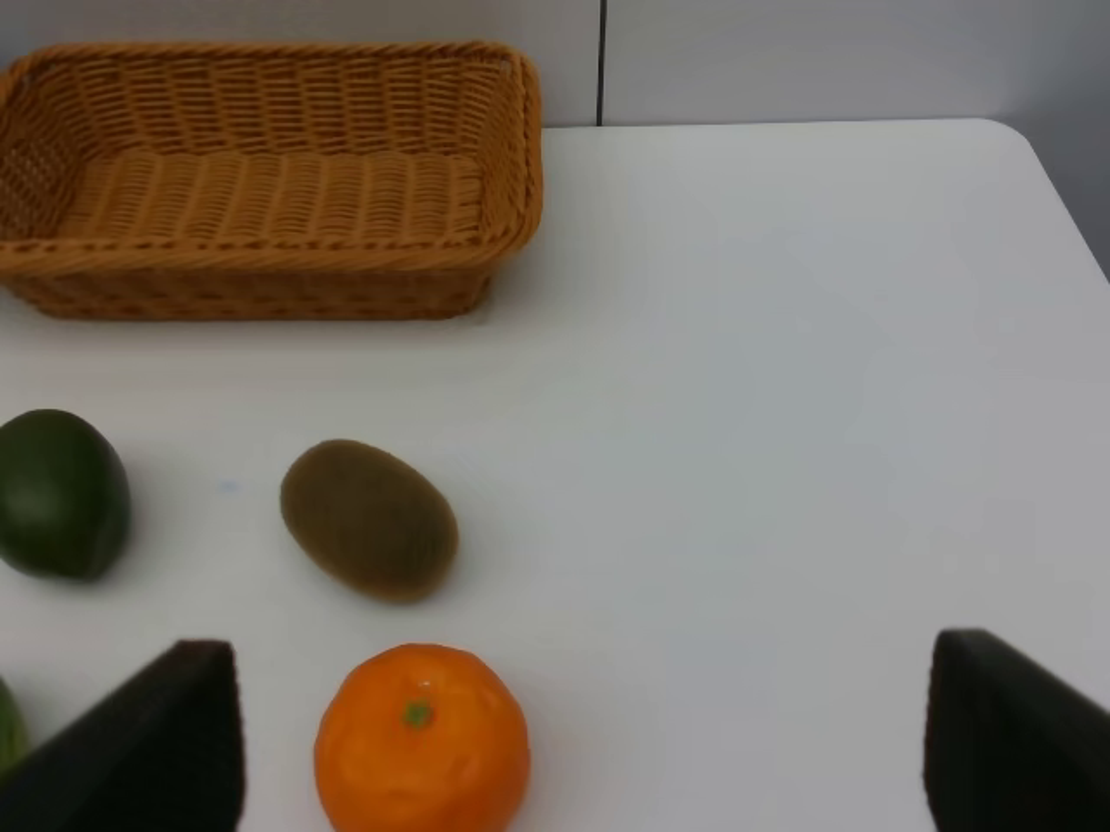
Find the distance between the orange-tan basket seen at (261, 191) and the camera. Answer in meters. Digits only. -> 0.617
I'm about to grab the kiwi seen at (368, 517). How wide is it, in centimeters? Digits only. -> 5.5
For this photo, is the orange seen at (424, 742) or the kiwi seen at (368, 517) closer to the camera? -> orange
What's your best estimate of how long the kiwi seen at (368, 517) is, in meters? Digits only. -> 0.081
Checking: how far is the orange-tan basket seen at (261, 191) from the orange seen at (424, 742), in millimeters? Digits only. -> 388
